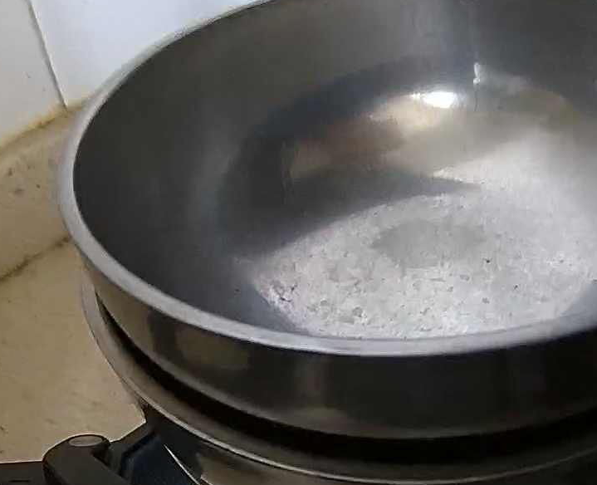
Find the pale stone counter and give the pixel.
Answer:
(4, 364)

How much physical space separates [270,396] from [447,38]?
0.102 meters

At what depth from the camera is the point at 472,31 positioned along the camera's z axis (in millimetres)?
130

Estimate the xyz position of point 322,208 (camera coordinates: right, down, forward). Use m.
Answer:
(0.005, -0.008, 0.142)

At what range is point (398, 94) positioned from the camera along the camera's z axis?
140mm

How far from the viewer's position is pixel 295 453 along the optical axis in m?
0.064

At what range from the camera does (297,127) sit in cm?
14.1

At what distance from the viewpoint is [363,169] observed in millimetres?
143

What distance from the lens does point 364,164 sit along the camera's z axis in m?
0.143

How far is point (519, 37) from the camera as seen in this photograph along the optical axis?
125 millimetres

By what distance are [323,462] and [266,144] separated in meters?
0.090

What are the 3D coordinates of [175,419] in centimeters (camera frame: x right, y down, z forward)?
(-1.5, 2.1, 7.2)

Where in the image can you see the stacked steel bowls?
[419,232]

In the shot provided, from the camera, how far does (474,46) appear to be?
0.131 m
